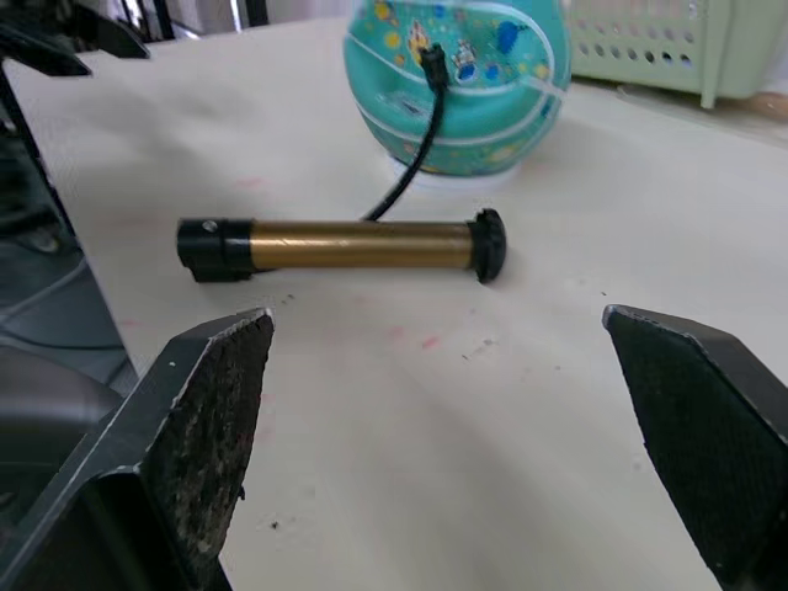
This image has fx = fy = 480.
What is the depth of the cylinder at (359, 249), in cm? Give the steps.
Real size ≈ 18.5 cm
Endpoints: (180, 256), (505, 245)
Size in the image = √((505 - 180)² + (256 - 245)²) = 325 px
Depth = focal length × real size / size in the image = 480 × 18.5 / 325 = 27.3 cm
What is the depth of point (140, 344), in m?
0.263
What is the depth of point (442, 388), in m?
0.241
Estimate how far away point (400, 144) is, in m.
0.352
